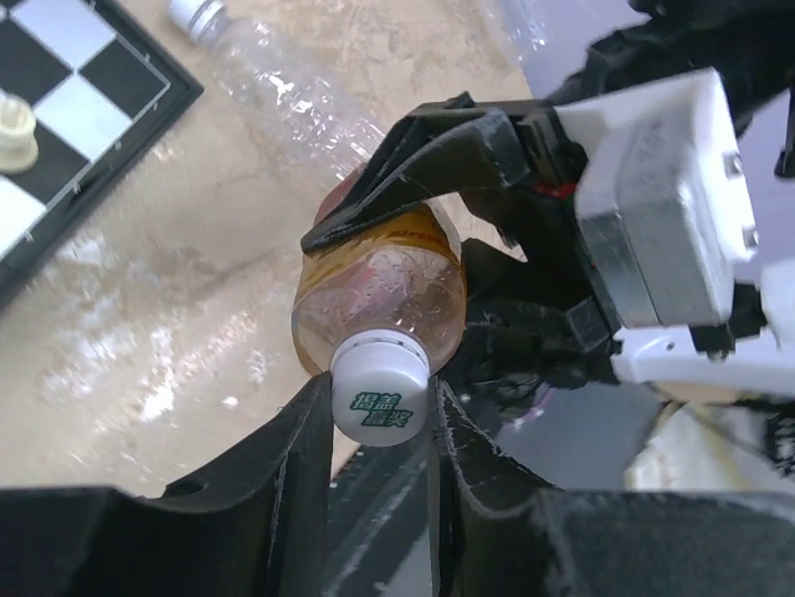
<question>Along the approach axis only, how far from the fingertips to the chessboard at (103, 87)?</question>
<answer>20 centimetres.</answer>
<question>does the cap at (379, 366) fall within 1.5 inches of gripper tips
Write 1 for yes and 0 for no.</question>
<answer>1</answer>
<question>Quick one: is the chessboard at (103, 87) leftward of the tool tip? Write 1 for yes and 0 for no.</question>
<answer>1</answer>
